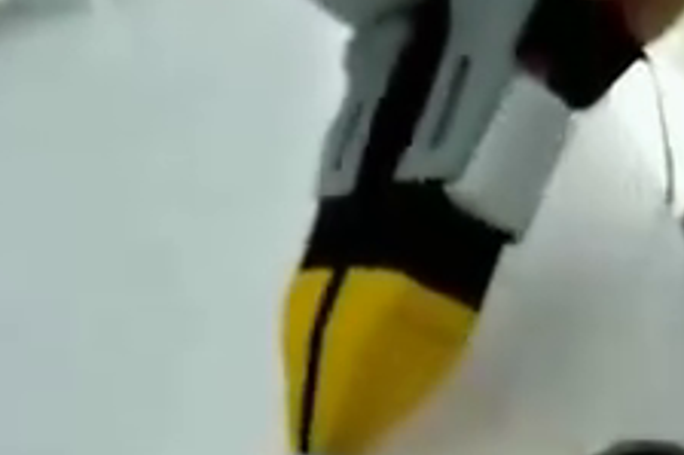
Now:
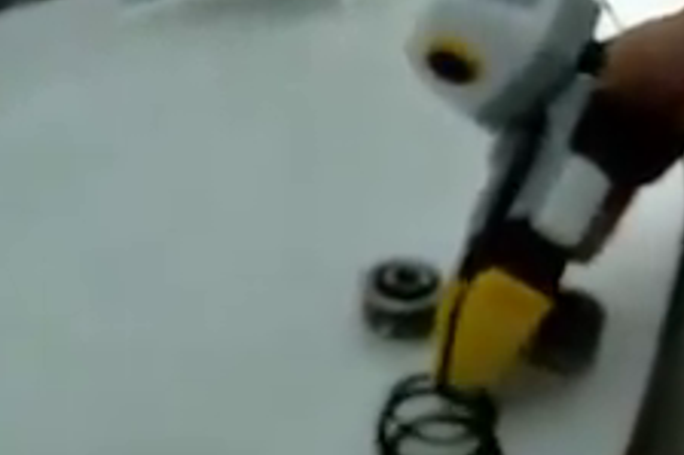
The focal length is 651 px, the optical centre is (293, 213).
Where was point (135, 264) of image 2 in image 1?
out of view
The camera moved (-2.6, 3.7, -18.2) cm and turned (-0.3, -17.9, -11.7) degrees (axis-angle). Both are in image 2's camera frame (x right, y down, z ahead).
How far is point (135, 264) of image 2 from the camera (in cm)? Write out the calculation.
In image 1: out of view, so can't triangulate
Depth by eye ≈ 35.6 cm
